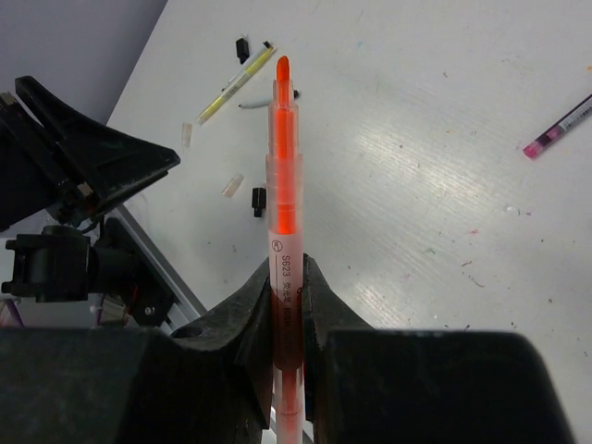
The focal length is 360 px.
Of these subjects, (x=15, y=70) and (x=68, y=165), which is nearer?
(x=68, y=165)

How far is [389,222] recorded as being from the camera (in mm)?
341

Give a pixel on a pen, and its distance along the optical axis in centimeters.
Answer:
[282,166], 10.0 centimeters

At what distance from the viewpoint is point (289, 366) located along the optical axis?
12.0 centimetres

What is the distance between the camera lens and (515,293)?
0.280m

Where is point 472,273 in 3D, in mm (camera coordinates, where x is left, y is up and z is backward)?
(-139, -44, -298)

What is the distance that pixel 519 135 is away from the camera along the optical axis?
11.60 inches

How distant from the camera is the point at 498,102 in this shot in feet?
1.007

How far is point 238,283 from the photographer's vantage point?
42.7 cm

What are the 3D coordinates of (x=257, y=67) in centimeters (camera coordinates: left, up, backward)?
(5.8, 19.4, -45.8)

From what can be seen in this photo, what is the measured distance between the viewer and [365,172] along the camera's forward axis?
362mm

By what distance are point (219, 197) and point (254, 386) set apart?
402 mm

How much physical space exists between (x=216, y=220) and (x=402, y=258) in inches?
9.47

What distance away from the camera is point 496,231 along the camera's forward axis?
293mm

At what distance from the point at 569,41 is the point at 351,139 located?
0.195 metres

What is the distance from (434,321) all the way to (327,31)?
0.330 m

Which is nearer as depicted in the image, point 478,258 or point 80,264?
point 478,258

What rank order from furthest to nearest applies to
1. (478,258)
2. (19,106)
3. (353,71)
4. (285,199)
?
(353,71) → (478,258) → (19,106) → (285,199)
